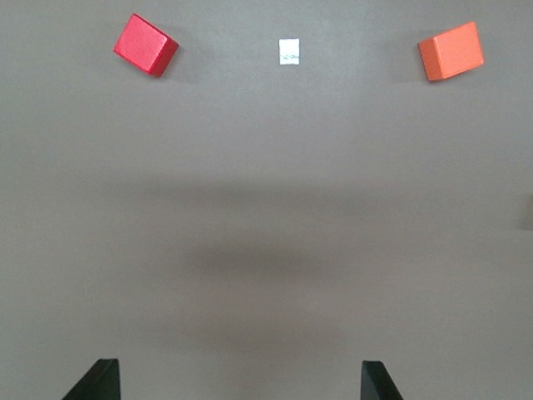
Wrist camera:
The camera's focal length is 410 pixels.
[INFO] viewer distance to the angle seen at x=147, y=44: 46.4 cm.
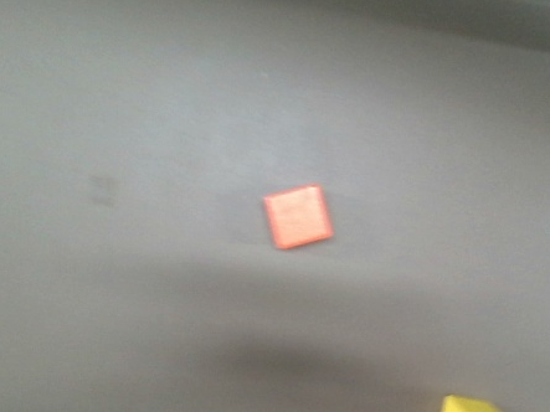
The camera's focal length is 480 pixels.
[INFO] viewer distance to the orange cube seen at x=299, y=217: 43.9 cm.
